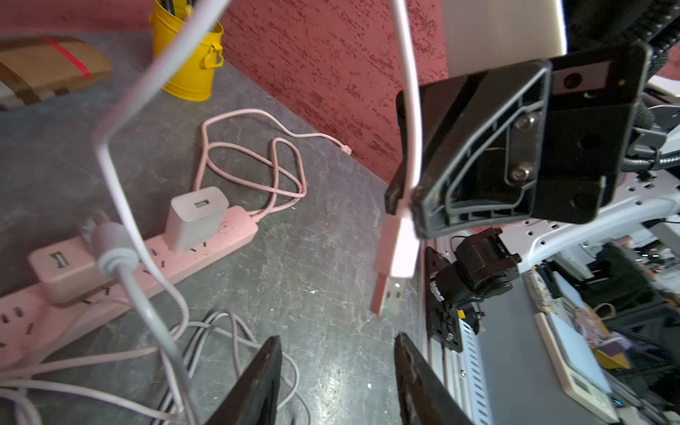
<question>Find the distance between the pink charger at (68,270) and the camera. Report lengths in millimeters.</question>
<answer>158 mm</answer>
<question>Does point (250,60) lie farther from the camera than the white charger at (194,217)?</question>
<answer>yes</answer>
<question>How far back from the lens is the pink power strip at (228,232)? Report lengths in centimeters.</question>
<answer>28.6 cm</answer>
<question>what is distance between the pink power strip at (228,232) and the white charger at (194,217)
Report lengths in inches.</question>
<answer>2.9 in</answer>
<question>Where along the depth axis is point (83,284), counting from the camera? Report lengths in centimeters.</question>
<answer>17.2 cm</answer>
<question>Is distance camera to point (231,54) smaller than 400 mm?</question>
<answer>no</answer>
